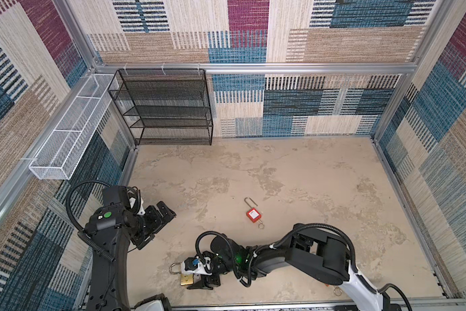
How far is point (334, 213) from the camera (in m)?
0.981
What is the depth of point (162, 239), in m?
0.913
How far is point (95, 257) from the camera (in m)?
0.470
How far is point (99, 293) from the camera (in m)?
0.417
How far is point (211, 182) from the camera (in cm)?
107.1
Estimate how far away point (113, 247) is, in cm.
48.5
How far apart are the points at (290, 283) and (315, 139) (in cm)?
69.5
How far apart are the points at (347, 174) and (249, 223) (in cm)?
49.2
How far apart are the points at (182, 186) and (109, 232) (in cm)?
55.7
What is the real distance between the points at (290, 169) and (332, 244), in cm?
58.6
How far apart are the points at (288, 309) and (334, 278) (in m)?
0.337
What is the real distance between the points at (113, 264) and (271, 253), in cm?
34.5
